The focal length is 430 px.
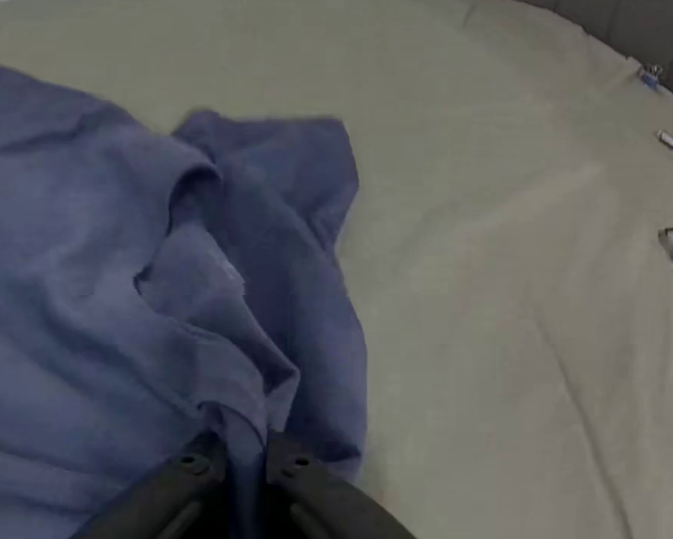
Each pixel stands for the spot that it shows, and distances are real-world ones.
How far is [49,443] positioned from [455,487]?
5.96 inches

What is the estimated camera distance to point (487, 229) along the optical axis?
0.25m

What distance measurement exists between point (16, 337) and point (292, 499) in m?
0.14

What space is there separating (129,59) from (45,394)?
0.36 meters

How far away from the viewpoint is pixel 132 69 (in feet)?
1.12

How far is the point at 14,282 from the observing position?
148mm

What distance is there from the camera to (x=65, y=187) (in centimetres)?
18.0

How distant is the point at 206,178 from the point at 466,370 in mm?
149

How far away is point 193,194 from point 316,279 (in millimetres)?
76

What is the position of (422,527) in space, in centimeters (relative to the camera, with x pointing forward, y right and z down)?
(14.0, 3.5, 9.3)

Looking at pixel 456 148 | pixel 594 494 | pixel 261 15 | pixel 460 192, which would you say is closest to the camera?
pixel 594 494

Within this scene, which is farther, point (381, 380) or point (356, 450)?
point (381, 380)

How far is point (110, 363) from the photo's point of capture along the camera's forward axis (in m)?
0.14

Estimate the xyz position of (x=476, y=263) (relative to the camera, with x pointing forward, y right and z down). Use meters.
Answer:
(0.233, 0.077, -0.003)

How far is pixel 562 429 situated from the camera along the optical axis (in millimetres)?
175

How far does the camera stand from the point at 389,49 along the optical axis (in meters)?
0.44

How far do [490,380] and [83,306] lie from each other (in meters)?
0.17

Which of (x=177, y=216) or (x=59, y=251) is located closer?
(x=59, y=251)

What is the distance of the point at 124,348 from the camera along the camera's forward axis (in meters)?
0.14

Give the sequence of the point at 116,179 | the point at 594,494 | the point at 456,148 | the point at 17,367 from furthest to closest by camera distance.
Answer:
the point at 456,148, the point at 116,179, the point at 594,494, the point at 17,367

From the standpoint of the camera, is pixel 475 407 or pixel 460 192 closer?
pixel 475 407

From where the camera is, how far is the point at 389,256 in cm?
22.6

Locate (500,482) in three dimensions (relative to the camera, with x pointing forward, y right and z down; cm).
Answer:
(15.6, 6.9, 8.4)
